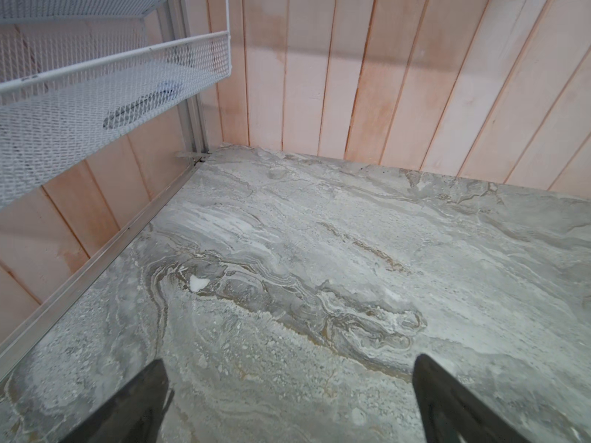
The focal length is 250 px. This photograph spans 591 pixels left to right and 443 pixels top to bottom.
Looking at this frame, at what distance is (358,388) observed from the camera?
0.194 m

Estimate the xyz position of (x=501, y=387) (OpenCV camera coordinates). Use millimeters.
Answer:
(167, 126, 202)

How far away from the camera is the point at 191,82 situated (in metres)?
0.286

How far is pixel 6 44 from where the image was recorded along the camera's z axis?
0.198m

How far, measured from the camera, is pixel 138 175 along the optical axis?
1.251 ft

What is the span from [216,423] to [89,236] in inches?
11.10

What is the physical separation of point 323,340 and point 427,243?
189mm

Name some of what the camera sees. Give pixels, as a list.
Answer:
- white wire rack [57,96]

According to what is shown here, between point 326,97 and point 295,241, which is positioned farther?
point 326,97

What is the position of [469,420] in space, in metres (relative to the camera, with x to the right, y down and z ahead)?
(0.046, 0.049, 0.065)

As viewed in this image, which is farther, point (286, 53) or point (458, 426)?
point (286, 53)

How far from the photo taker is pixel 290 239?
0.309 meters

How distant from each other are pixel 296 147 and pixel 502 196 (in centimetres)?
35.4

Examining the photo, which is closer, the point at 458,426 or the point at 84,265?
the point at 458,426

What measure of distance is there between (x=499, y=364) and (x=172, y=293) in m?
0.304

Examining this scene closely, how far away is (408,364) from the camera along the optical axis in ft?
0.689

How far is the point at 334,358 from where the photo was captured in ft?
0.686

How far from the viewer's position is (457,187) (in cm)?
42.1
